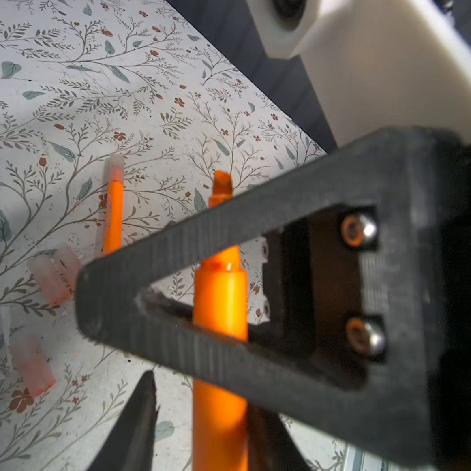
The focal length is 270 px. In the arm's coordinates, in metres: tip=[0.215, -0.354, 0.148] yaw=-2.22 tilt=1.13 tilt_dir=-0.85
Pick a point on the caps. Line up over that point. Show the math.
Caps: pixel (55, 275)
Spot straight below the gripper: (120, 413)
Error right in the picture ≈ -0.065 m
Error up in the picture ≈ 0.085 m
Picture right, in the arm's axes = (cos(yaw), sin(yaw)) = (cos(-2.22), sin(-2.22)) = (-0.605, -0.797)
Picture up, in the arm's axes = (-sin(yaw), cos(yaw)) = (0.797, -0.605)
Move = error right · picture right + error up · picture up = -0.065 · (-0.605, -0.797) + 0.085 · (0.797, -0.605) = (0.107, 0.000) m
Goal = tip + move = (0.215, -0.354) + (0.107, 0.000) = (0.322, -0.354) m
Distance to move = √(0.107² + 0.000²) = 0.107 m
Lined up before moving (within 0.02 m)? 0.107 ≥ 0.02, so no
